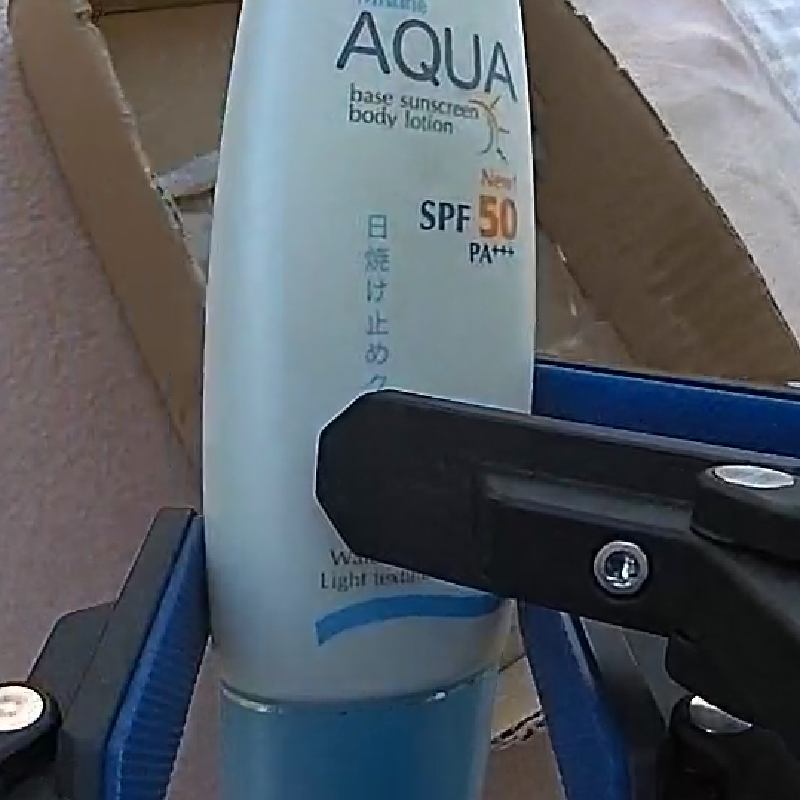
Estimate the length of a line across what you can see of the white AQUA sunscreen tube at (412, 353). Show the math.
Actual span ≈ 4.2 cm
Edge pixels: (204, 344), (536, 359)
Apparent span = √((536 - 204)² + (359 - 344)²) = 332 px
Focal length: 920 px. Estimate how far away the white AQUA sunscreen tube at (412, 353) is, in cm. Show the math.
Distance from the camera = focal length · actual span / apparent span = 920 · 4.2 / 332 = 11.6 cm
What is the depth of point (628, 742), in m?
0.075
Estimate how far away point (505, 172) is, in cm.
11.6
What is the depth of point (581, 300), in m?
0.318
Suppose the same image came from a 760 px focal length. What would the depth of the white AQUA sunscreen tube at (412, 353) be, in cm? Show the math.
Distance from the camera = focal length · actual span / apparent span = 760 · 4.2 / 332 = 9.6 cm
